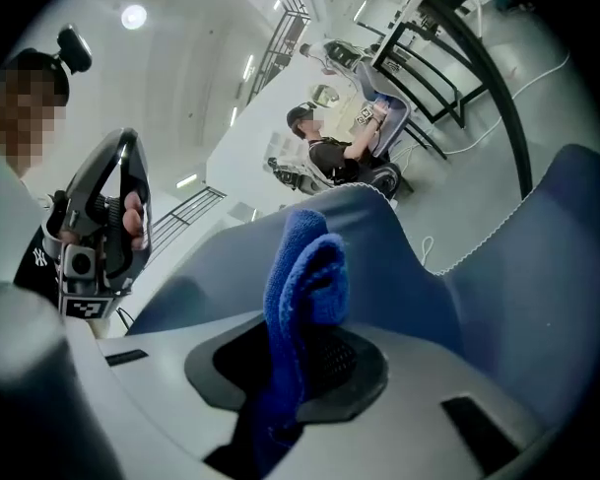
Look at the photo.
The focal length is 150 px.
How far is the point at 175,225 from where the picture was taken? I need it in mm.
3144 mm
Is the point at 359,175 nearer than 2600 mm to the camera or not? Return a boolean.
true
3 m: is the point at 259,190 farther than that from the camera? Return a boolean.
true
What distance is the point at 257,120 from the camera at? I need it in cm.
271.0 cm
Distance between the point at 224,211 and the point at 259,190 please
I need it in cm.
116.6 cm
